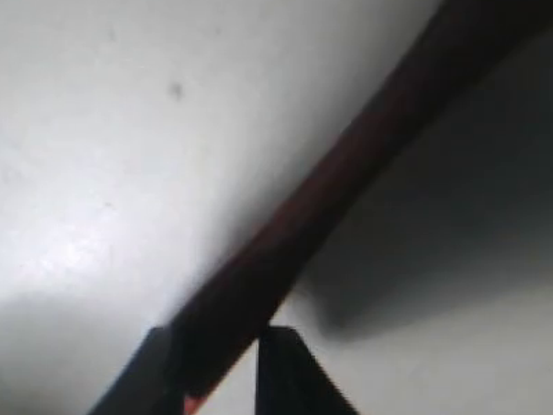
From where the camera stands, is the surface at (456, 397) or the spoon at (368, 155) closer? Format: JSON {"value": "spoon at (368, 155)"}
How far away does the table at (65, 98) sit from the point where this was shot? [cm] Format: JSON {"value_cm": 11.1}
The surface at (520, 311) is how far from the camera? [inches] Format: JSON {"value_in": 4.5}
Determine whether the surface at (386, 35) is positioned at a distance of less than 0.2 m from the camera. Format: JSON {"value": true}
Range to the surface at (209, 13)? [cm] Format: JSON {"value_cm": 9.7}
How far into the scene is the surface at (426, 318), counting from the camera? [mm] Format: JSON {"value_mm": 118}
